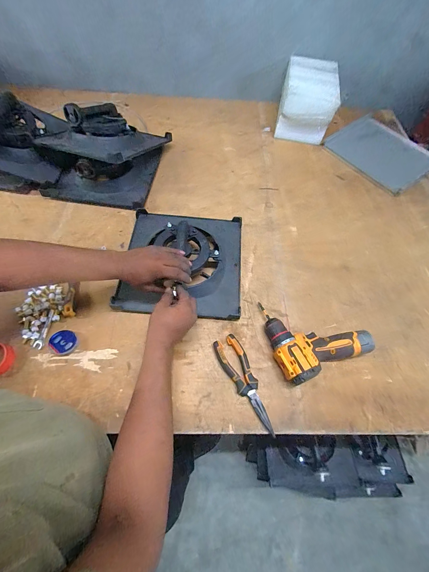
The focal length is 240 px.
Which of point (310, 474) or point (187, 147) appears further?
point (187, 147)

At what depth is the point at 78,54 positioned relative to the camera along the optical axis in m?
1.034

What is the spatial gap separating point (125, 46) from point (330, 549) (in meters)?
2.235

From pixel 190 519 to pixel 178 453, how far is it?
1.188 ft

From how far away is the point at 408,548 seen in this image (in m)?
1.025

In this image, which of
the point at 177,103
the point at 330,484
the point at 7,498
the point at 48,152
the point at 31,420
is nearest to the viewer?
the point at 7,498

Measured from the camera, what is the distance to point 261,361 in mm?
524

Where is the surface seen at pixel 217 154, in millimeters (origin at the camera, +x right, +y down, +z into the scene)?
(11, -475, 849)

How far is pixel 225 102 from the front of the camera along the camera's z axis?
1015mm

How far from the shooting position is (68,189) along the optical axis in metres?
0.691

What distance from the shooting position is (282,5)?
798 millimetres

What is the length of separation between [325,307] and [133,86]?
1.275 m

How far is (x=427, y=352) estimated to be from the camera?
1.780 feet

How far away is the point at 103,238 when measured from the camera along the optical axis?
65.5cm

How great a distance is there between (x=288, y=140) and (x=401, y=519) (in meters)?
1.764

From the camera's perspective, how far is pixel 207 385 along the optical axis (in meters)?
0.494

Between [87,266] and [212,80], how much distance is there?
3.504 feet

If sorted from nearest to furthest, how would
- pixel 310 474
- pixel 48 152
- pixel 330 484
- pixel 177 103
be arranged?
pixel 48 152 < pixel 310 474 < pixel 330 484 < pixel 177 103

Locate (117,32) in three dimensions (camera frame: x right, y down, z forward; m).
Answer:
(-0.379, -0.996, 0.926)

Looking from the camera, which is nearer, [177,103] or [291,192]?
[291,192]

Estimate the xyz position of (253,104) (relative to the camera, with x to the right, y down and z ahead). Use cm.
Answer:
(16.6, -77.2, 100.3)

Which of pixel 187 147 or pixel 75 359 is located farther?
pixel 187 147

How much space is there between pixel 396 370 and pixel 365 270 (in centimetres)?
26.4
